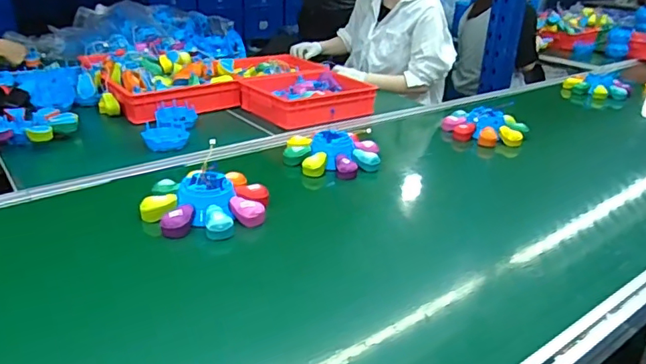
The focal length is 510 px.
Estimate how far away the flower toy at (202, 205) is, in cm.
94.1
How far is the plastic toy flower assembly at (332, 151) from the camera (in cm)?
119.4
